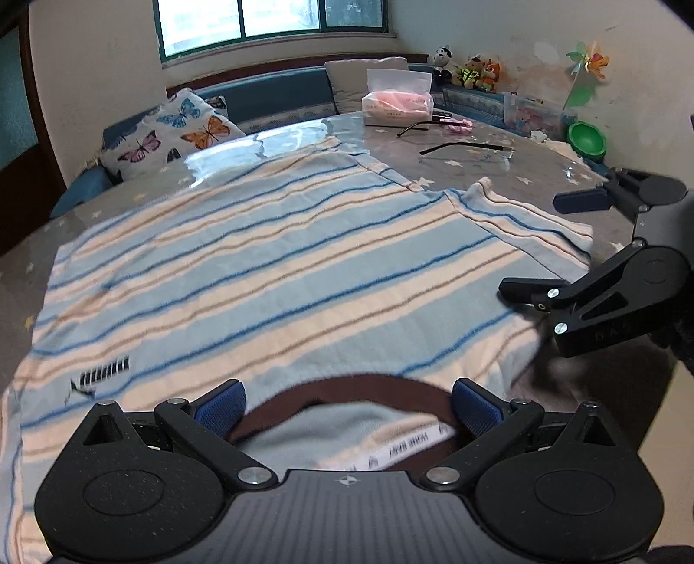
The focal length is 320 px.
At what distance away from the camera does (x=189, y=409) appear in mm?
97

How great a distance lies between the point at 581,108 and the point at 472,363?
210.9 cm

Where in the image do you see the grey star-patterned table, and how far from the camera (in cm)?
(477, 169), 36.8 cm

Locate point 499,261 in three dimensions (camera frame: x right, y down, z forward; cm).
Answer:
(10.8, -3.2, 22.2)

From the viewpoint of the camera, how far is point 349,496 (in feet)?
0.180

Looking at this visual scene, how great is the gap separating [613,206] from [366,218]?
0.206m

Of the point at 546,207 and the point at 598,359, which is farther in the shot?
the point at 546,207

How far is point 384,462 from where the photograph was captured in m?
0.127

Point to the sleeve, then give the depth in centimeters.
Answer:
[520,216], 26.2 centimeters

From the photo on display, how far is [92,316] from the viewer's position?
202mm

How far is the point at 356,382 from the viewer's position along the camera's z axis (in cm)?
15.6

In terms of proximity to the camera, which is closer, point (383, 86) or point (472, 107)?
point (383, 86)

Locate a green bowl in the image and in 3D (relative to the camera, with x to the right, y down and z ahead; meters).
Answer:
(587, 139), at (1.367, -0.966, 1.331)

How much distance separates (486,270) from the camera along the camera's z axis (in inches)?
8.53

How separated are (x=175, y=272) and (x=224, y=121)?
147.5 cm

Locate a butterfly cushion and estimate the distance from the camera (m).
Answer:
(173,134), 1.176 m

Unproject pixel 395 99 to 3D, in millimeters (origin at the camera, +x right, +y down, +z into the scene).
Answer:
(74, -365, 490)

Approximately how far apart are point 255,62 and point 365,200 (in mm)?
2448

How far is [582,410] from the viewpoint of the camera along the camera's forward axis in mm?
79

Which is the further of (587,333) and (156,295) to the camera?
(156,295)

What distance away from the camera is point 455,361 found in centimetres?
16.6

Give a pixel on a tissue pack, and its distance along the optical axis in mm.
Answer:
(397, 103), 490 mm
